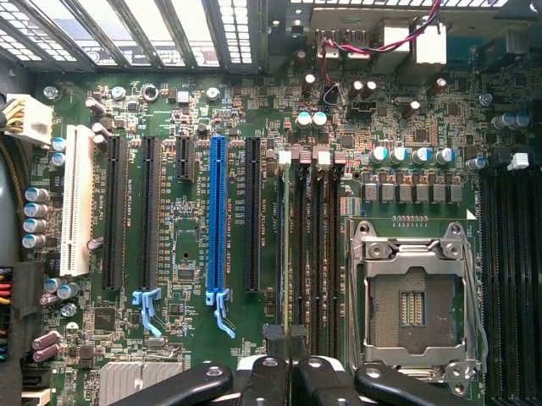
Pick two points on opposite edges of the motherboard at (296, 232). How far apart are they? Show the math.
Physical size ≈ 27.3 cm
Edges: (28, 234), (482, 232)
Size in the image = sqrt((482 - 28)^2 + (234 - 232)^2) = 454 px
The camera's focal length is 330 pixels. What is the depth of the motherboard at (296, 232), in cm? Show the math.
Depth = focal length * physical size / size in the image = 330 * 27.3 / 454 = 19.8 cm
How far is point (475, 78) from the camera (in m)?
0.21
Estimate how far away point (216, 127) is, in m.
0.21
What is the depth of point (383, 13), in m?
0.18
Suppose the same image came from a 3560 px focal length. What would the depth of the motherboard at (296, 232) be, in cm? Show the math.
Depth = focal length * physical size / size in the image = 3560 * 27.3 / 454 = 214.1 cm
